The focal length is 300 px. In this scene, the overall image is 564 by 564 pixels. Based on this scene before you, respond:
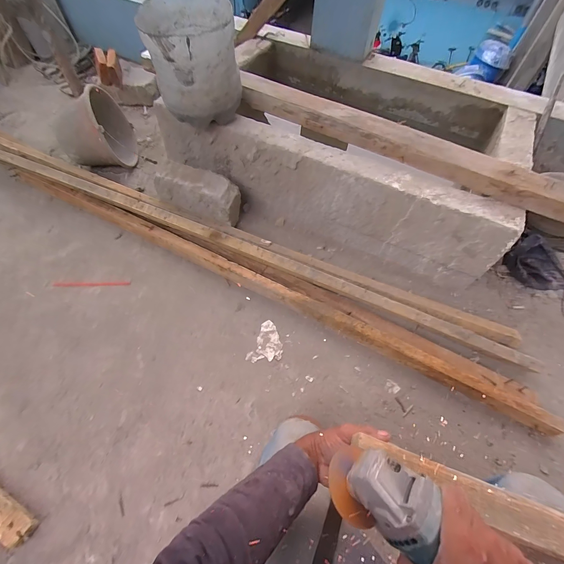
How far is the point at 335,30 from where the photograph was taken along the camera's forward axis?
1229mm

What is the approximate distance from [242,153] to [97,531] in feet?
3.488

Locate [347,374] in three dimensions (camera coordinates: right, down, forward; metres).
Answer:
(0.189, 0.265, 0.846)

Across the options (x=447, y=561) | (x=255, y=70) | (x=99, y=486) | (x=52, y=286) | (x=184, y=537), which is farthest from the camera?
(x=255, y=70)

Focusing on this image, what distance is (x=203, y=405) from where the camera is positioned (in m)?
0.787

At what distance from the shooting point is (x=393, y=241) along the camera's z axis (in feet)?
3.148

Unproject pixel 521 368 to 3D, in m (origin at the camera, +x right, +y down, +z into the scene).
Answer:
(0.698, 0.254, 0.858)

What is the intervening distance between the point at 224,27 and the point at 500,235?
0.893 meters

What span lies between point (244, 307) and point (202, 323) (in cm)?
13.7

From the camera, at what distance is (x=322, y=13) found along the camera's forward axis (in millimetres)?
1211

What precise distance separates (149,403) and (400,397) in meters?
0.674

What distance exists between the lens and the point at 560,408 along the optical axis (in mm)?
812

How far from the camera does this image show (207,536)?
0.330 metres

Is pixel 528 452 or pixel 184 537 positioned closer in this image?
pixel 184 537

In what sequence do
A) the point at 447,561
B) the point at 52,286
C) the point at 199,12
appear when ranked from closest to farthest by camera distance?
the point at 447,561 < the point at 199,12 < the point at 52,286

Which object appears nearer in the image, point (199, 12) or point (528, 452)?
point (528, 452)

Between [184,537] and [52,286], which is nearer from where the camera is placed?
[184,537]

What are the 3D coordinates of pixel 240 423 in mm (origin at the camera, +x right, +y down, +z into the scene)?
(-107, 362, 756)

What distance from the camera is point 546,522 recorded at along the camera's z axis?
38.7cm

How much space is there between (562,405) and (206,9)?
4.907ft

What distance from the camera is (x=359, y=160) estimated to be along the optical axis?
2.944 feet

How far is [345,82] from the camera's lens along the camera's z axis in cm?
133.5

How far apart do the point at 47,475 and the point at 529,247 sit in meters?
1.553
